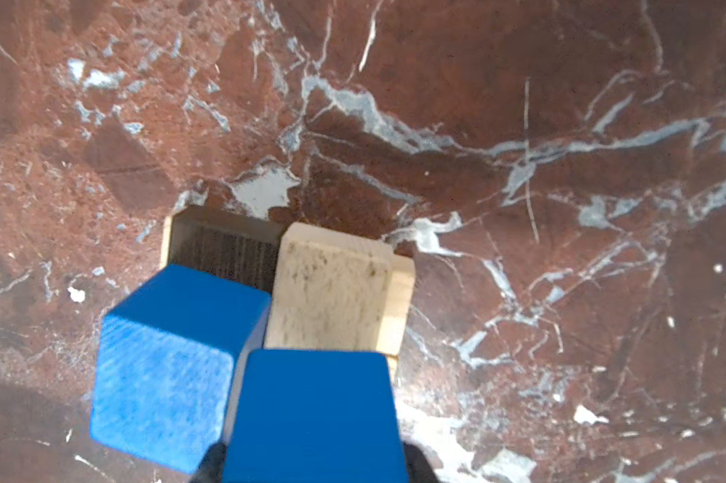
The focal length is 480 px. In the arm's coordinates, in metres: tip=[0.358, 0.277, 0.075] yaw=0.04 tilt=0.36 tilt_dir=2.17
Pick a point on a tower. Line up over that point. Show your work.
Tower: pixel (330, 300)
Going straight down, the gripper lands at: (302, 466)
Offset right in the picture ≈ 0.000 m
Offset up in the picture ≈ 0.018 m
Picture right, in the arm's axes = (cos(yaw), sin(yaw)) = (cos(0.04), sin(0.04)) = (0.999, 0.040)
Picture up, in the arm's axes = (-sin(yaw), cos(yaw)) = (-0.040, 0.999)
Move = offset right · picture right + offset up · picture up = 0.000 · (0.999, 0.040) + 0.018 · (-0.040, 0.999) = (-0.001, 0.018) m
Goal = tip + move = (0.358, 0.277) + (-0.001, 0.018) = (0.357, 0.295) m
Length of the move = √((-0.001)² + 0.018²) = 0.018 m
Lined up before the move (within 0.02 m)? 0.018 < 0.02, so yes
